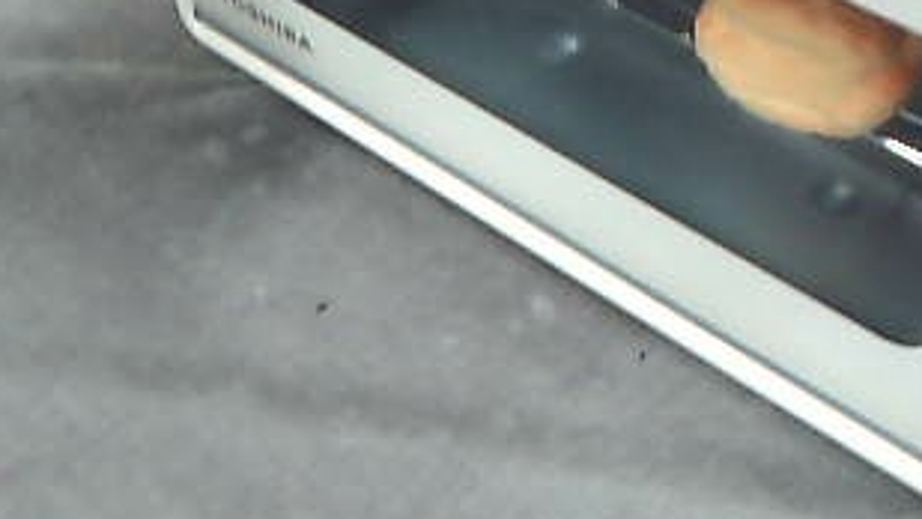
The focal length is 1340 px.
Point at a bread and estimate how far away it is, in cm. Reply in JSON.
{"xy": [789, 52], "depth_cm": 30.1}
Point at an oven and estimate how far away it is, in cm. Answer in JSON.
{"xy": [869, 99], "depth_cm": 29.8}
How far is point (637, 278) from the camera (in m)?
0.379
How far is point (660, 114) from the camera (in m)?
0.402
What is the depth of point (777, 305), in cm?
33.7
